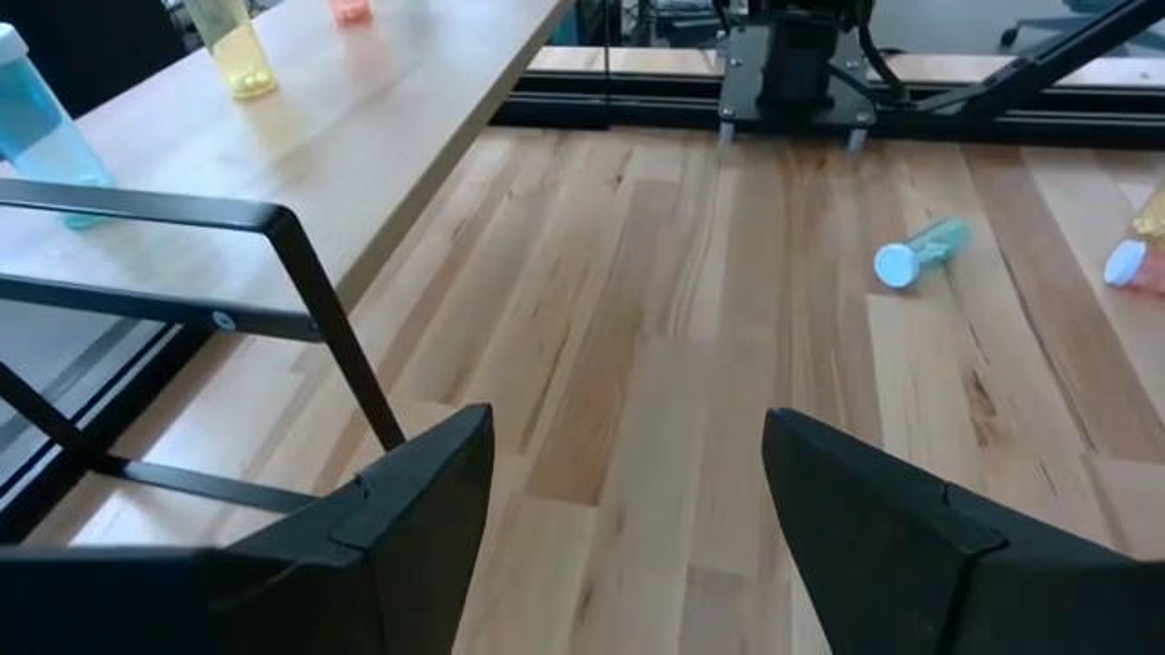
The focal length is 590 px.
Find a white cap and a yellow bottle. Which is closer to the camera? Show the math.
White cap: at (896, 261), depth ~ 35.8 cm
Yellow bottle: at (224, 42), depth ~ 26.6 cm
Comparison: 26.6 < 35.8
Answer: yellow bottle
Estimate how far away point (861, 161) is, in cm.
46.8
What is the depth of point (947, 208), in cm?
41.8
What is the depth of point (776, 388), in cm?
31.6
